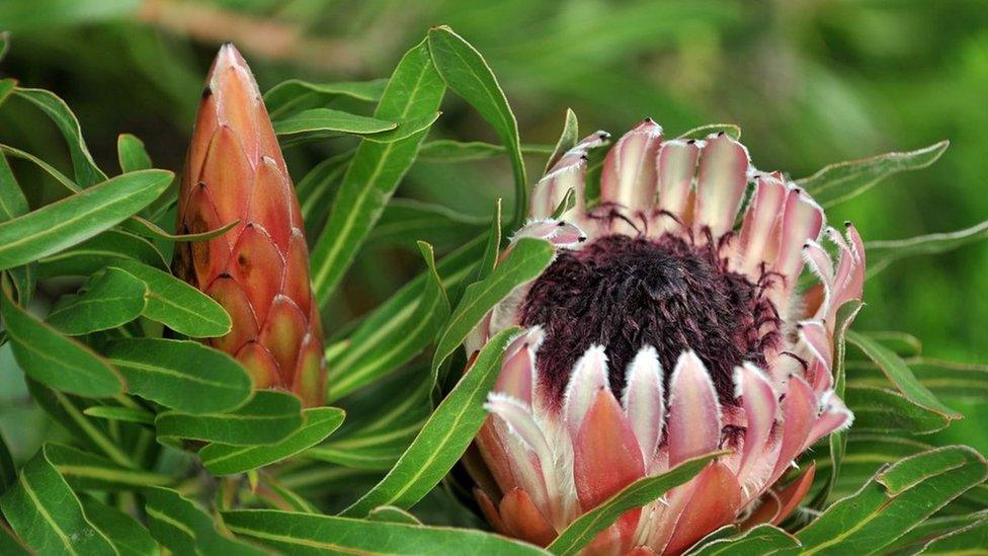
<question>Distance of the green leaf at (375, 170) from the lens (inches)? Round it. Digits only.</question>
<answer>16</answer>
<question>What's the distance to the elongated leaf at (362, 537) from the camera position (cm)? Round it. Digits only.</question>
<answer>33</answer>
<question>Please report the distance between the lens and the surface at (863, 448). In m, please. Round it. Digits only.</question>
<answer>0.40</answer>
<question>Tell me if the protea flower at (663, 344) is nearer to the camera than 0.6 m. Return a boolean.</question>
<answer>True</answer>
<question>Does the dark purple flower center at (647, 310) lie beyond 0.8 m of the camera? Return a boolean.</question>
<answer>False</answer>
